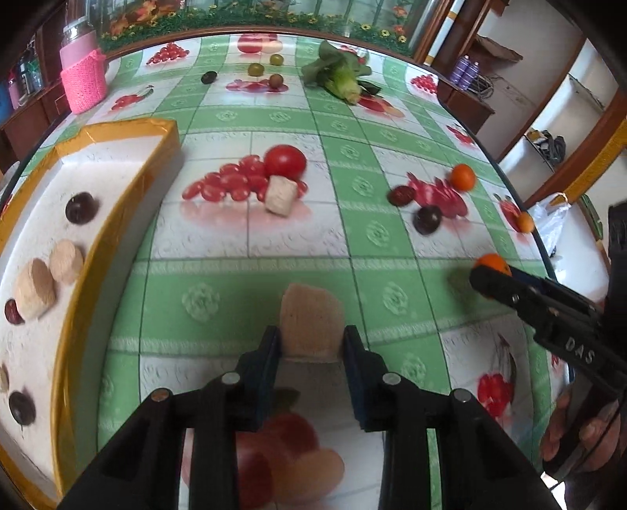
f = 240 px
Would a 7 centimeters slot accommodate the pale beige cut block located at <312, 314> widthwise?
yes

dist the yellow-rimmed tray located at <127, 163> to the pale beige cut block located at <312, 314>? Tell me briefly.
Straight line: 20.7 centimeters.

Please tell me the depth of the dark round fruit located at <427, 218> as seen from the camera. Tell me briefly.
It's 17.6 centimeters away.

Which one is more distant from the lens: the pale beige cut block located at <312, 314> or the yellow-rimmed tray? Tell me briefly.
The more distant is the yellow-rimmed tray.

